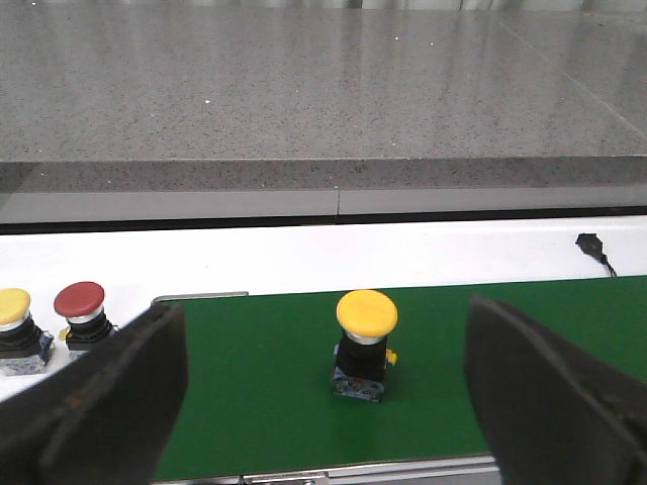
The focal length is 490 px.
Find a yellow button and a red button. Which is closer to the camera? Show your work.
Yellow button: at (367, 313), depth: about 31.5 cm
Red button: at (79, 298), depth: about 40.2 cm
Compare the depths: 31.5 < 40.2
Closer to the camera: yellow button
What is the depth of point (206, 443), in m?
0.314
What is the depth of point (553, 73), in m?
0.764
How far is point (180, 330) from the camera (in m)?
0.102
